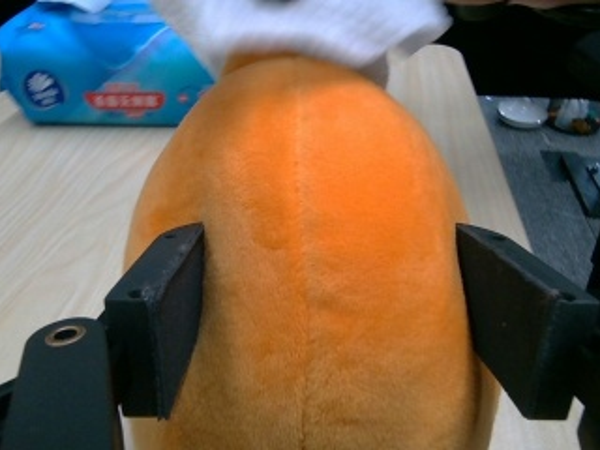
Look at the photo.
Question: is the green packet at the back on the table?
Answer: It's on the table, but it's blue.

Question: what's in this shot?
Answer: A black gripper is around an orange plush object on a light wood table, with a white cloth or tissue above it and a blue packet behind.

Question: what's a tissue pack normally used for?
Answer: It holds tissues for wiping hands, faces or small spills.

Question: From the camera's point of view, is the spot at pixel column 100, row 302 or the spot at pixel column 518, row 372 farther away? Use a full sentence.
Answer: Of the spot at pixel column 518, row 372 and the spot at pixel column 100, row 302, the more distant from the viewpoint is the spot at pixel column 100, row 302.

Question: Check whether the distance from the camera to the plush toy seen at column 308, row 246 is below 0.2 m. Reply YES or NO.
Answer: YES

